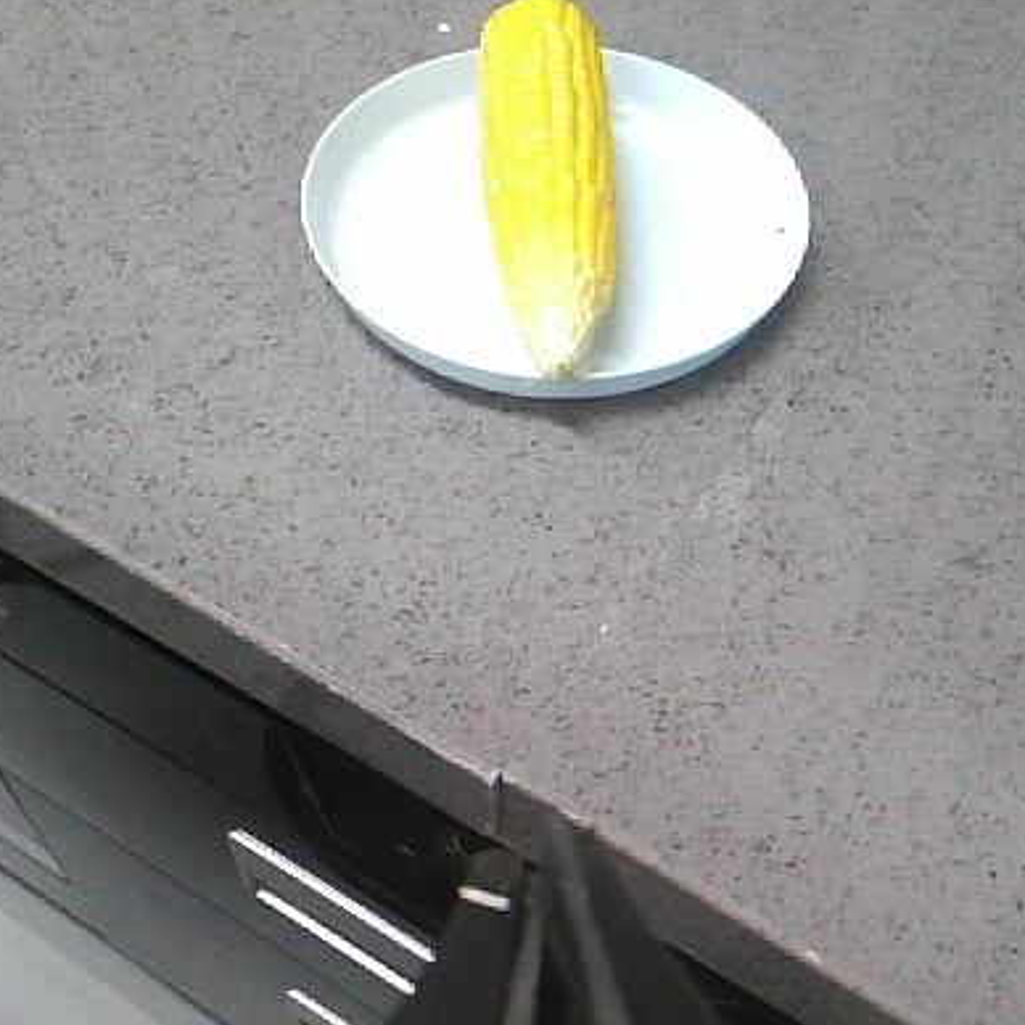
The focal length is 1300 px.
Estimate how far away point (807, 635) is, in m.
0.398
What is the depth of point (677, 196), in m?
0.508
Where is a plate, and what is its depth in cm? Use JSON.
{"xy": [709, 186], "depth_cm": 51.0}
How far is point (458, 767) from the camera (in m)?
0.372
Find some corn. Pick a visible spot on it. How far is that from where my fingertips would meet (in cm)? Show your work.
Where the fingertips would meet: pixel (556, 949), depth ~ 11.7 cm
Corn: pixel (540, 56), depth ~ 47.3 cm
Forward = object depth - fingertip depth = 47.3 - 11.7 = 35.6 cm
Right of the fingertips ~ 0.3 cm
Down from the fingertips ~ -22.6 cm
Distance = sqrt(forward**2 + right**2 + down**2) = sqrt(35.6**2 + 0.3**2 + (-22.6)**2) = 42.2 cm
